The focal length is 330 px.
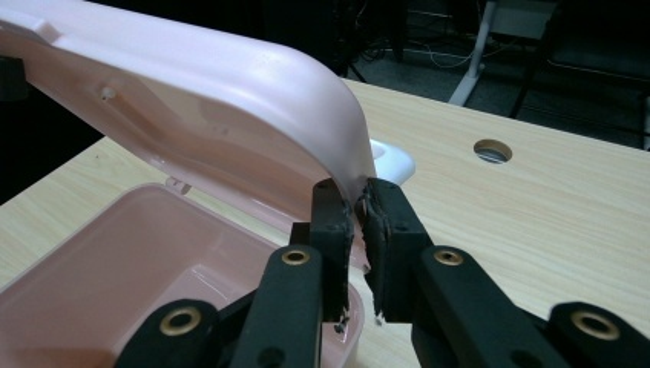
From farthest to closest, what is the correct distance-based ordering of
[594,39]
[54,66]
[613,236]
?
[594,39], [613,236], [54,66]

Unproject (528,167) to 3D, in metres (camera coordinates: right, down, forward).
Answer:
(0.265, -0.020, 0.431)

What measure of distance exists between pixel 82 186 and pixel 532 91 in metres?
1.814

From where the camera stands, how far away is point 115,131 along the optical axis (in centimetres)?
20.1

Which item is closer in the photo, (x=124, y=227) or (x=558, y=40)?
(x=124, y=227)

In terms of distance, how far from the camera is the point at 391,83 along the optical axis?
172.5cm

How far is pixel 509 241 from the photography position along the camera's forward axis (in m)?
0.359

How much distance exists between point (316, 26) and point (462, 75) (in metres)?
0.789

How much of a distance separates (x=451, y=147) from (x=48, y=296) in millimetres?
460

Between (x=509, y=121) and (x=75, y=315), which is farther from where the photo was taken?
(x=509, y=121)

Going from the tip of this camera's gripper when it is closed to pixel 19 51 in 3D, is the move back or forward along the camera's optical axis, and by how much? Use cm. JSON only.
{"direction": "forward", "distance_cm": 6.2}

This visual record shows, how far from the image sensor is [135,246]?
292 millimetres

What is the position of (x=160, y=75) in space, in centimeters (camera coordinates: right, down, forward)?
(-4.0, -2.6, 8.1)

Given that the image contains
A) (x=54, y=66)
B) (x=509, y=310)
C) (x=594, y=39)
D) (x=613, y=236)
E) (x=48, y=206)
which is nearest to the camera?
(x=509, y=310)

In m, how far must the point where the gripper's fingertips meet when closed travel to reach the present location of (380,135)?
0.394

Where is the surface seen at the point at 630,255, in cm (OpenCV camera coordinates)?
(31.4, 7.4, 34.0)

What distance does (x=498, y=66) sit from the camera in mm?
1753

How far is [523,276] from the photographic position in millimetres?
332

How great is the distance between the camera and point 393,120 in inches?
20.32

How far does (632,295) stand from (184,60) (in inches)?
16.56

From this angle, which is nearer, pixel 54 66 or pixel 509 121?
pixel 54 66

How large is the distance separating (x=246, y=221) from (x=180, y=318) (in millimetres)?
350

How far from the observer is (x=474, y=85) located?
5.382 feet

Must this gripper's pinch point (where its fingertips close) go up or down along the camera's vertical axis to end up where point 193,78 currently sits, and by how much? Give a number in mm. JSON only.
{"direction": "up", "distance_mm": 31}

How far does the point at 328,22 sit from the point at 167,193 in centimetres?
144.0

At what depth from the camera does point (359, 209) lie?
9.6 centimetres

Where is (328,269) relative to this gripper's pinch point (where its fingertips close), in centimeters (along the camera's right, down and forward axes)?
(-0.8, 1.3, -3.7)
